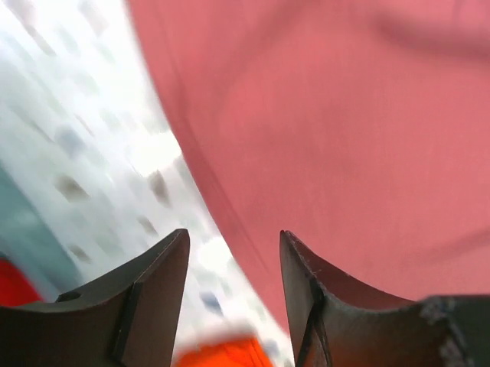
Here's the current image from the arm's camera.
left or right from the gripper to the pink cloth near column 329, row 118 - right
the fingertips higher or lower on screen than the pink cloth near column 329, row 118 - lower
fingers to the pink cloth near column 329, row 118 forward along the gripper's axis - 112 millimeters
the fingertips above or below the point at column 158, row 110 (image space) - below
